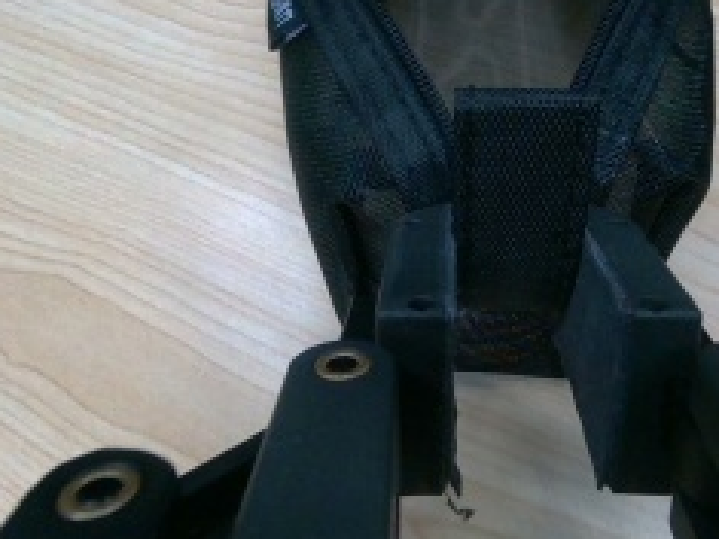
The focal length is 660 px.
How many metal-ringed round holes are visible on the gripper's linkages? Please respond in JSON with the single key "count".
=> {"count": 2}
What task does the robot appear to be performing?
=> Grasping a zippered mesh pouch by its tab
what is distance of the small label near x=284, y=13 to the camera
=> About 4.7 inches.
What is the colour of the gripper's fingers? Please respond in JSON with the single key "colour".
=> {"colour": "black"}
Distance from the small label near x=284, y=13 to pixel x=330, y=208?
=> About 1.6 inches.
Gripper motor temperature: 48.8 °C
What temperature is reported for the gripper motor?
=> The gripper motor temperature is reported as 48.8 °C.
